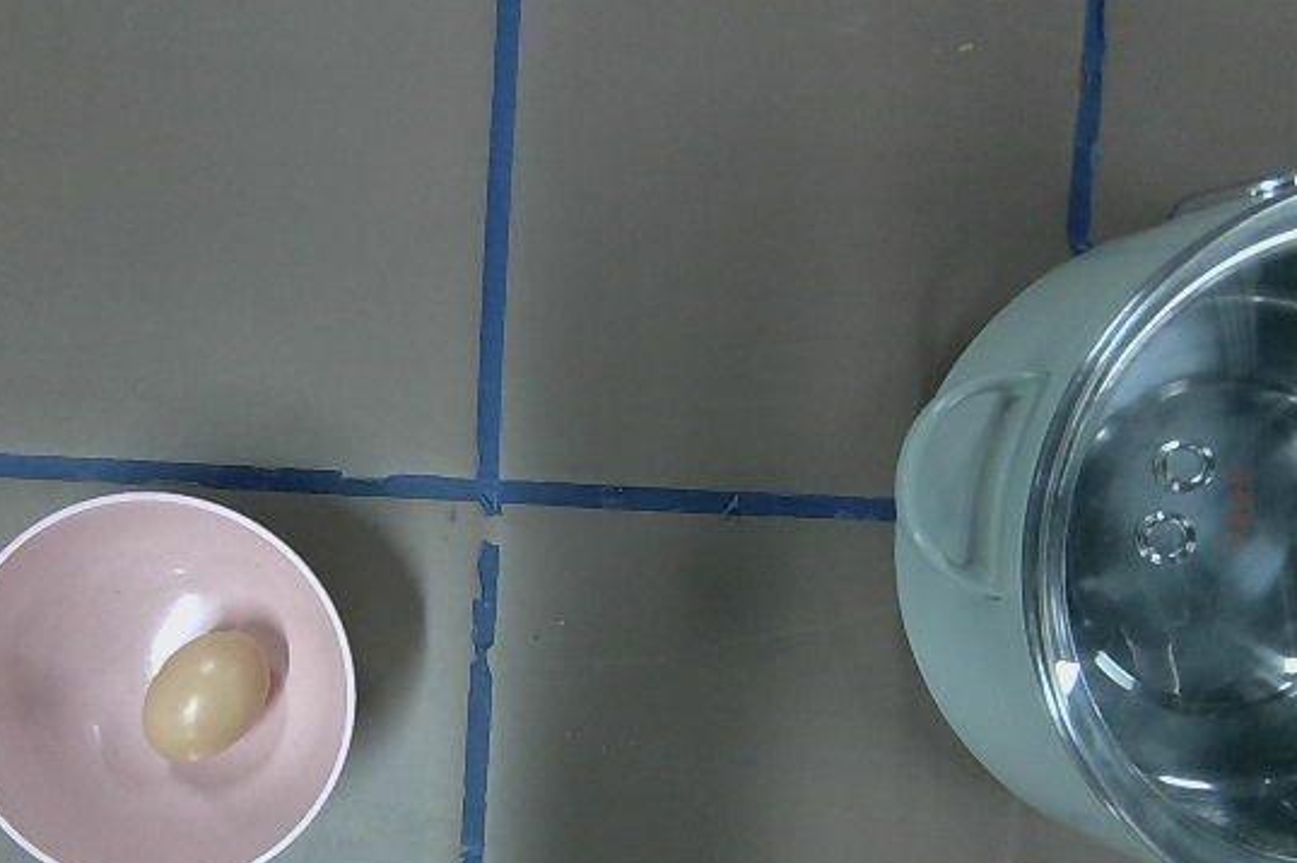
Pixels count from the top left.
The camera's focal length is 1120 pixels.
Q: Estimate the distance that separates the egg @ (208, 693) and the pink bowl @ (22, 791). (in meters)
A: About 0.08 m
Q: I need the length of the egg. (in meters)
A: About 0.06 m
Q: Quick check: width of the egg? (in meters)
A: About 0.04 m
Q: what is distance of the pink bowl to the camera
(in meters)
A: About 0.43 m
